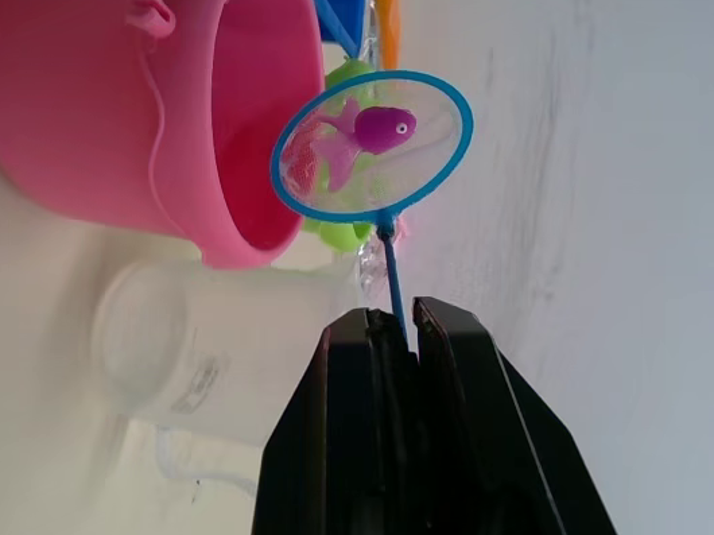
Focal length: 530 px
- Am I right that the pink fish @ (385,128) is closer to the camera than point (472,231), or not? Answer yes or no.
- yes
